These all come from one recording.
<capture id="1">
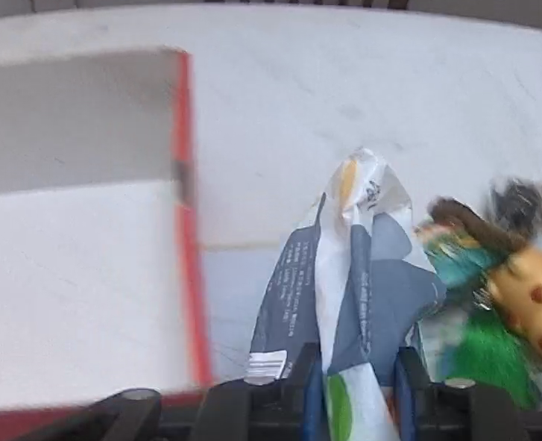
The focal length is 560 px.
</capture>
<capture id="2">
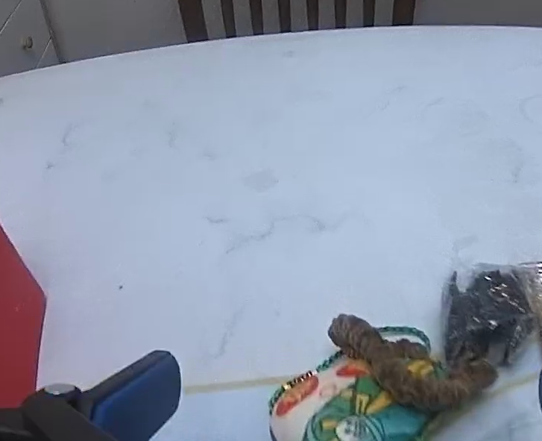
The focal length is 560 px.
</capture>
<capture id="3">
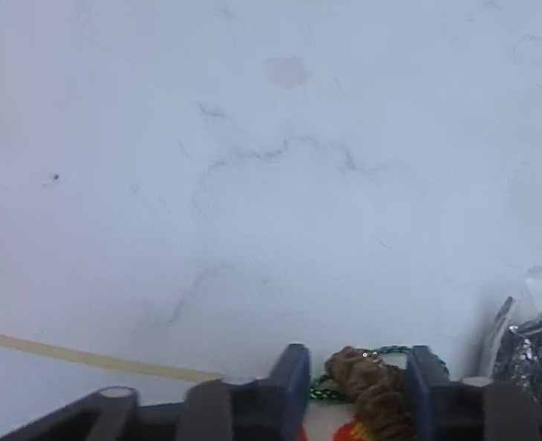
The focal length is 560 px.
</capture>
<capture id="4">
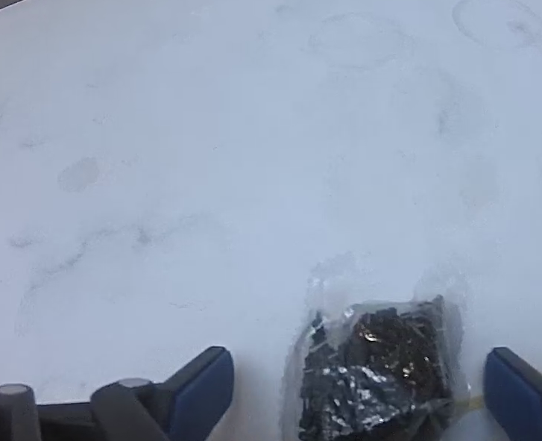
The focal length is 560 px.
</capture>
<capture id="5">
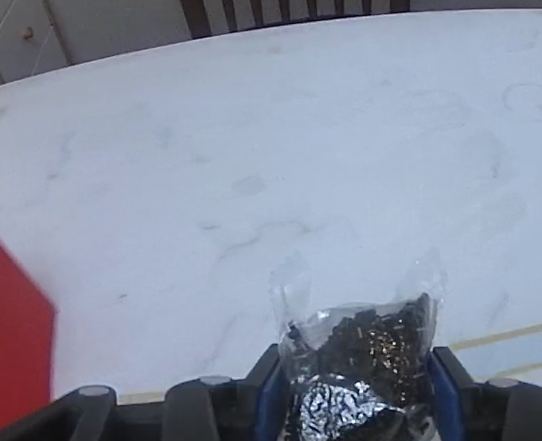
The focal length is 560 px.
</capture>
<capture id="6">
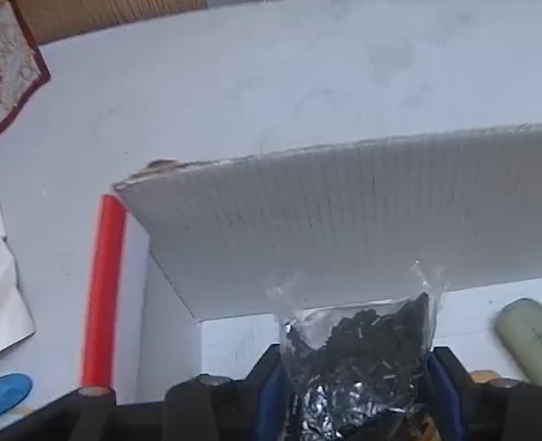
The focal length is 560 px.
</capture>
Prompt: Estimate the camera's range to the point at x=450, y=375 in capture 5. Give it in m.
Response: about 0.118 meters

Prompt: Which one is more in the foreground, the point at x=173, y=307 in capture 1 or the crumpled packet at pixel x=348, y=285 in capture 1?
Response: the crumpled packet at pixel x=348, y=285 in capture 1

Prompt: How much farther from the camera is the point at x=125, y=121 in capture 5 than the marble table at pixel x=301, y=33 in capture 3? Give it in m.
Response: 0.169 meters

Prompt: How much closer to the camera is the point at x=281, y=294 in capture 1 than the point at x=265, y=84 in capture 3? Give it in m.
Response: 0.076 meters

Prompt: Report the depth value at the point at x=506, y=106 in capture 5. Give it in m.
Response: about 0.366 meters

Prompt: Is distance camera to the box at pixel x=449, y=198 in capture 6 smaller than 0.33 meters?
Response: yes

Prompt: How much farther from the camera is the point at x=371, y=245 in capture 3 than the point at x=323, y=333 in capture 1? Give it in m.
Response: 0.069 meters

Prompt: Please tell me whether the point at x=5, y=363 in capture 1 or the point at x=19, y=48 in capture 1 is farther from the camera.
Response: the point at x=19, y=48 in capture 1

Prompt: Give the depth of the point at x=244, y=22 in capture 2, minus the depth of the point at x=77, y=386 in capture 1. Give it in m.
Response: 0.720 meters

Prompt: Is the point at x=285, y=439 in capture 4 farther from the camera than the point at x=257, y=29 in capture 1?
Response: no

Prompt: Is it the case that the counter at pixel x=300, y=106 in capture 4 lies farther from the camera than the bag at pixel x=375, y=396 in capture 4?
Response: yes

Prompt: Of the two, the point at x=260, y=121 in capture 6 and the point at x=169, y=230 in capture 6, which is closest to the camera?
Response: the point at x=169, y=230 in capture 6

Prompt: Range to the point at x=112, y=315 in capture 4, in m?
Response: about 0.194 meters

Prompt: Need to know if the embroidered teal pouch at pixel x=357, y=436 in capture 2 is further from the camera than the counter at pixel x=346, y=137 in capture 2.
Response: no

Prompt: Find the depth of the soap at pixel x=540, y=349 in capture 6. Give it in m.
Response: about 0.218 meters

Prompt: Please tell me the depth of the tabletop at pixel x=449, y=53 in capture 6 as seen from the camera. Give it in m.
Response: about 0.356 meters

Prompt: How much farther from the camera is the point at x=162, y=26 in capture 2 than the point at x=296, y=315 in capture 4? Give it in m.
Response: 0.929 meters

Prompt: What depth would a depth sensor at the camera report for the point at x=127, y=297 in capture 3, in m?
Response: about 0.186 meters

